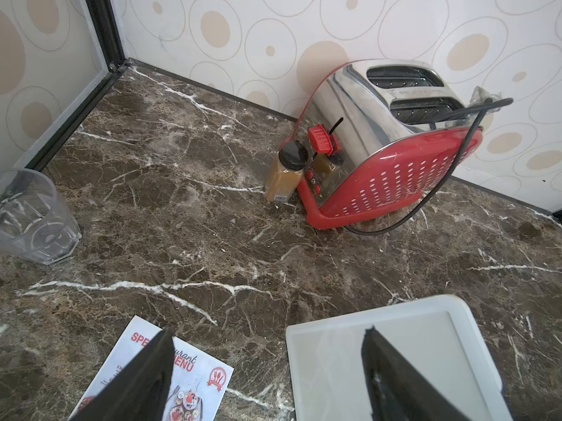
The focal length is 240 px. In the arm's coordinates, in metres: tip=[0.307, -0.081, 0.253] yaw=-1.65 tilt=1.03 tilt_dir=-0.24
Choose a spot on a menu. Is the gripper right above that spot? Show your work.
Menu: at (200, 376)
Going straight down, the gripper lands at: (216, 356)
Offset right in the image ≈ -0.018 m
Offset up in the image ≈ -0.019 m
Image right, in the arm's axes = (cos(yaw), sin(yaw)) = (cos(-1.65), sin(-1.65)) = (-0.079, -0.997)
Image up, in the arm's axes = (-sin(yaw), cos(yaw)) = (0.997, -0.079)
Move = offset right × image right + offset up × image up = -0.018 × (-0.079, -0.997) + (-0.019) × (0.997, -0.079) = (-0.018, 0.019) m
New position = tip + move = (0.307, -0.081) + (-0.018, 0.019) = (0.289, -0.062) m
Distance to move = √((-0.018)² + 0.019²) = 0.026 m
Lined up (within 0.02 m)? 0.026 ≥ 0.02, so no
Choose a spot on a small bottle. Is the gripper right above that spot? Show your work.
Small bottle: at (289, 161)
Going straight down, the gripper lands at: (216, 356)
Offset right in the image ≈ 0.070 m
Offset up in the image ≈ 0.224 m
Image right, in the arm's axes = (cos(yaw), sin(yaw)) = (cos(-1.65), sin(-1.65)) = (-0.079, -0.997)
Image up, in the arm's axes = (-sin(yaw), cos(yaw)) = (0.997, -0.079)
Move = offset right × image right + offset up × image up = 0.070 × (-0.079, -0.997) + 0.224 × (0.997, -0.079) = (0.218, -0.087) m
New position = tip + move = (0.307, -0.081) + (0.218, -0.087) = (0.525, -0.168) m
Distance to move = √(0.218² + (-0.087)²) = 0.235 m
Lined up (within 0.02 m)? 0.235 ≥ 0.02, so no
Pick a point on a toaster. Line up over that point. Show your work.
Toaster: at (378, 141)
Going straight down, the gripper lands at: (216, 356)
Offset right in the image ≈ 0.159 m
Offset up in the image ≈ 0.210 m
Image right, in the arm's axes = (cos(yaw), sin(yaw)) = (cos(-1.65), sin(-1.65)) = (-0.079, -0.997)
Image up, in the arm's axes = (-sin(yaw), cos(yaw)) = (0.997, -0.079)
Move = offset right × image right + offset up × image up = 0.159 × (-0.079, -0.997) + 0.210 × (0.997, -0.079) = (0.197, -0.175) m
New position = tip + move = (0.307, -0.081) + (0.197, -0.175) = (0.504, -0.256) m
Distance to move = √(0.197² + (-0.175)²) = 0.264 m
Lined up to begin with (within 0.02 m)? 0.264 ≥ 0.02, so no
